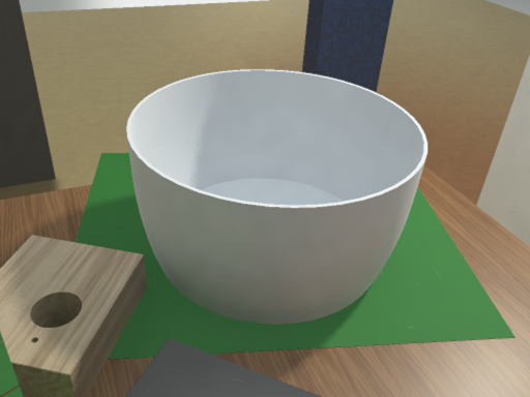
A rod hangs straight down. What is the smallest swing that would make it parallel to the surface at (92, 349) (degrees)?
1
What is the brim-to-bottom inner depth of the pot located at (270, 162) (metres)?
0.13
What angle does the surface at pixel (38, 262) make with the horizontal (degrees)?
0
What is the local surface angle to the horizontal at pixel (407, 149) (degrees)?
89
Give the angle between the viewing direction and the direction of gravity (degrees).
56
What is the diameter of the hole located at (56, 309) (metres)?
0.04
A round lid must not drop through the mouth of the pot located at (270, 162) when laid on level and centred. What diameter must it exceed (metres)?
0.25
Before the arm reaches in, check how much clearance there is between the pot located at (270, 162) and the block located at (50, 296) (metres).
0.01
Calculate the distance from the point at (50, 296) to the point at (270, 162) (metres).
0.30
